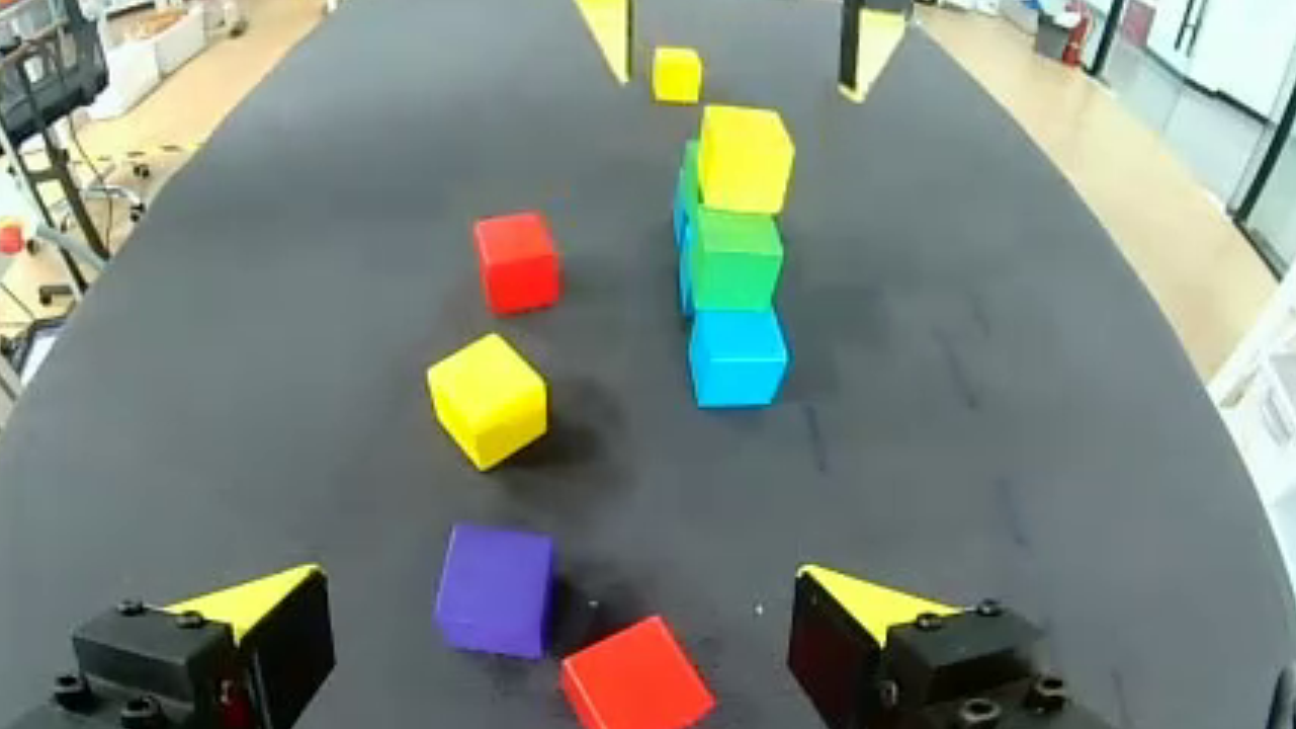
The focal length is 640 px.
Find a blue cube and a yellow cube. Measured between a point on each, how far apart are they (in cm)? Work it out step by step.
Blue cube: at (736, 350), depth ≈ 23.2 cm
Yellow cube: at (487, 396), depth ≈ 21.4 cm
Difference in the image plane ≈ 9.0 cm
Depth difference = 23.2 − 21.4 = 1.8 cm
Straight-line distance = √(difference in the image plane² + depth difference²) = √(9.0² + 1.8²) = 9.2 cm
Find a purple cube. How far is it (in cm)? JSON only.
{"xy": [493, 593], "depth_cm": 16.7}
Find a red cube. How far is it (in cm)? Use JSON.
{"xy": [635, 691], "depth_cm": 15.0}
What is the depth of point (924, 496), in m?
0.22
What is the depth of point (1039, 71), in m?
2.87
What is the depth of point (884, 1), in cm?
19.3
